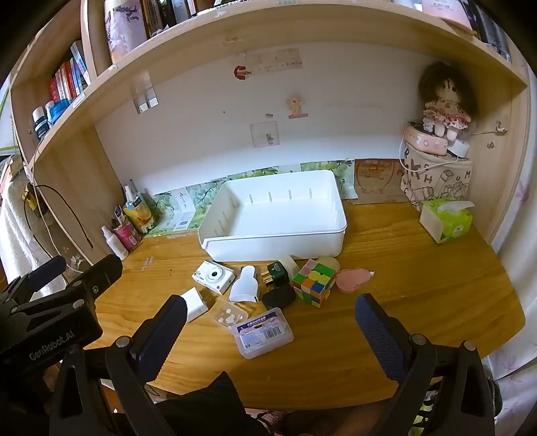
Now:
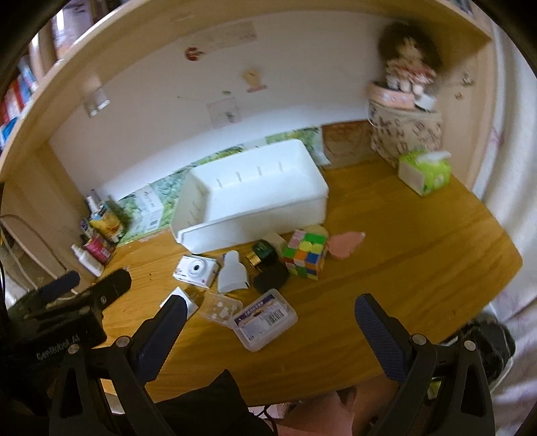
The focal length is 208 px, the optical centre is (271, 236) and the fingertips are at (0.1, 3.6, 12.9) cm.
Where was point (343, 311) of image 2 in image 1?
[336, 340]
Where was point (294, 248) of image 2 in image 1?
[303, 275]
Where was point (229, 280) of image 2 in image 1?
[241, 292]
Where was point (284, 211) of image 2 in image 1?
[303, 239]
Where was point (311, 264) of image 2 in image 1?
[316, 293]
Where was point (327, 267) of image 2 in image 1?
[331, 298]
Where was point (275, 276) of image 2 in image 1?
[282, 297]
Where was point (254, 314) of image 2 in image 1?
[255, 326]
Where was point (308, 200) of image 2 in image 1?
[326, 232]
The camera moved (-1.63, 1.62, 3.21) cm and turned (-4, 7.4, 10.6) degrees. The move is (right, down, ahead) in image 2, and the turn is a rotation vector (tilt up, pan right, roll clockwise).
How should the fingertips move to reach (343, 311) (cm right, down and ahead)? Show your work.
In image 1: (336, 340)
Lens distortion: too large to triangulate
Depth by eye ≈ 28.4 cm
Right of the camera ≈ 10.7 cm
Down from the camera ≈ 11.2 cm
Offset = (right, down, depth) − fingertips = (10.7, 11.2, 28.4) − (0.1, 3.6, 12.9) = (10.6, 7.6, 15.5) cm
Between the fingers? no
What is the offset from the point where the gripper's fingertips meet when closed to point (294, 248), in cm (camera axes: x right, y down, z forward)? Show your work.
In image 1: (303, 275)
Lens distortion: too large to triangulate
Depth by eye ≈ 31.5 cm
Right of the camera = (x − centre x) × depth / focal length = (294 − 271) × 31.5 / 208 = 3.5 cm
Down from the camera = (y − centre y) × depth / focal length = (248 − 236) × 31.5 / 208 = 1.8 cm
Offset = (right, down, depth) − fingertips = (3.5, 1.8, 31.5) − (0.1, 3.6, 12.9) = (3.4, -1.8, 18.6) cm
Between the fingers? no
